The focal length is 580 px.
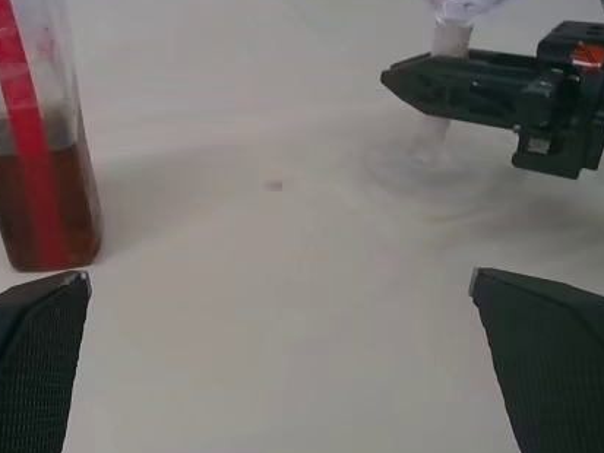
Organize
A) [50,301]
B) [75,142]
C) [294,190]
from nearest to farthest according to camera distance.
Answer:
[50,301] → [75,142] → [294,190]

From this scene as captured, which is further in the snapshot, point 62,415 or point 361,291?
point 361,291

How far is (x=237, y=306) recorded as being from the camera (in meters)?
0.243

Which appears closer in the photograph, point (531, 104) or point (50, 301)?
point (50, 301)

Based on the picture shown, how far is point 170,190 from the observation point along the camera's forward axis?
308mm

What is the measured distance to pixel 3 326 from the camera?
0.220 feet

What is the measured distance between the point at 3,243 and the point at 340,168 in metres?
0.187

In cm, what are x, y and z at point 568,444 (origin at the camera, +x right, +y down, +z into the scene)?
(3.5, 2.9, 7.9)

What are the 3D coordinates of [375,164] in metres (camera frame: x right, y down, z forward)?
(0.042, -0.036, 0.350)

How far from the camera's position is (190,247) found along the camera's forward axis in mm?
271

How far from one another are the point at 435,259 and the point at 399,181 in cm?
7.0

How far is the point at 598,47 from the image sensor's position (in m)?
0.256

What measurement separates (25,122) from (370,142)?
0.709ft

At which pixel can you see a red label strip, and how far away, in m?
(18, 105), 0.210 m

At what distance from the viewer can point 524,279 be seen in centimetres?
9.6

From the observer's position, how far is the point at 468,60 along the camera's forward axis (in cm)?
27.8

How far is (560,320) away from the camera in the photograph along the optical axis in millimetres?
81

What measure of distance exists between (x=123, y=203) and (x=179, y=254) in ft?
0.169
